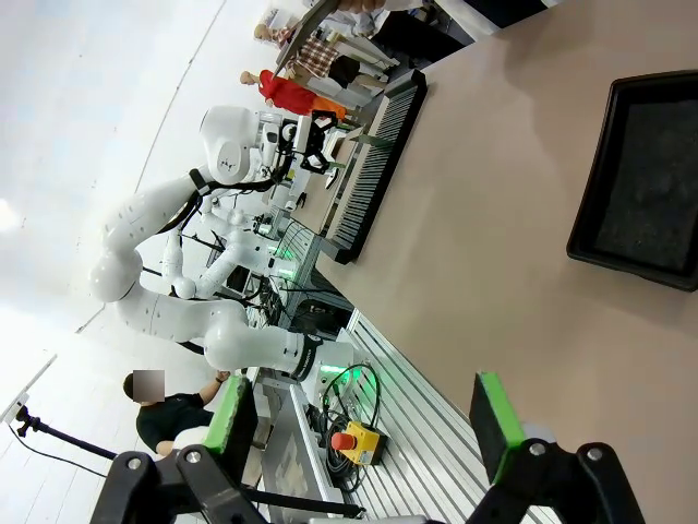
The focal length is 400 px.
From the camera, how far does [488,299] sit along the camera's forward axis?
44.2 centimetres

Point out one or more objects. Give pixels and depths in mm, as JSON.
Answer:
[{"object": "tray", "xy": [644, 186], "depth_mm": 262}]

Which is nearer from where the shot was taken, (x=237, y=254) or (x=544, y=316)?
(x=544, y=316)

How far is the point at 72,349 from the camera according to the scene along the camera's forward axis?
3.696 metres

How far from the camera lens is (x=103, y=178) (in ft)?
14.750

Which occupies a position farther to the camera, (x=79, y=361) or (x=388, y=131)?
(x=79, y=361)

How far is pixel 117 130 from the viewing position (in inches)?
171.80

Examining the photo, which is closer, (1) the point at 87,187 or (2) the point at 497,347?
(2) the point at 497,347

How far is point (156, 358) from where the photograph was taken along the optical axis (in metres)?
4.506

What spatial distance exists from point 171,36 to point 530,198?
5450mm

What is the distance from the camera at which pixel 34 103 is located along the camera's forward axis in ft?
12.352

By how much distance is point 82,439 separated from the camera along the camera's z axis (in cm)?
261.3

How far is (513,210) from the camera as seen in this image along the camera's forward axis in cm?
44.7

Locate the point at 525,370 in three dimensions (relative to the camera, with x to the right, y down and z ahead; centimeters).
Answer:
(17.1, 9.7, 35.0)

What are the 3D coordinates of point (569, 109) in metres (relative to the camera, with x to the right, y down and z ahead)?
(0.264, -0.194, 0.393)

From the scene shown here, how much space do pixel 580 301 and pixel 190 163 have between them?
536.6cm

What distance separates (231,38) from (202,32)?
16.53 inches

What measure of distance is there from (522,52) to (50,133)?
578.6cm
